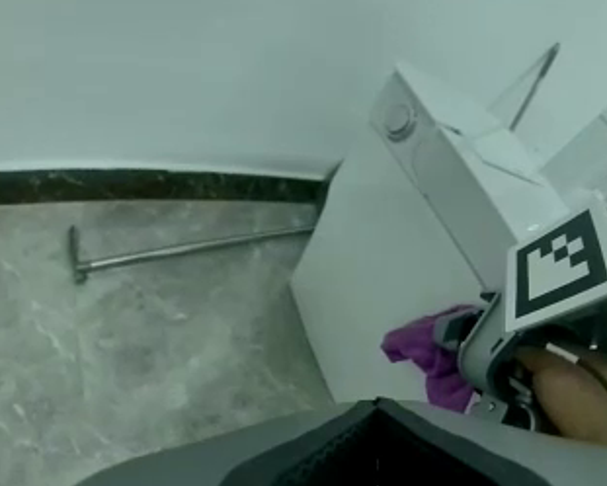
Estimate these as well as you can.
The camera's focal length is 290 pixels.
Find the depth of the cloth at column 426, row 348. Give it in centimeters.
Roughly 26 centimeters.
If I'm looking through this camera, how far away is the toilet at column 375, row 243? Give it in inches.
Roughly 16 inches.
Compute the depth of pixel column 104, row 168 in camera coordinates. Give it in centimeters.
Roughly 59 centimeters.
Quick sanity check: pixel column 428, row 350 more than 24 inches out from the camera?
No.
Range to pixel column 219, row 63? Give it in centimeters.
Roughly 50 centimeters.
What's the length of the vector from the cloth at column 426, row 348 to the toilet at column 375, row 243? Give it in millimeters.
Roughly 188 millimeters.
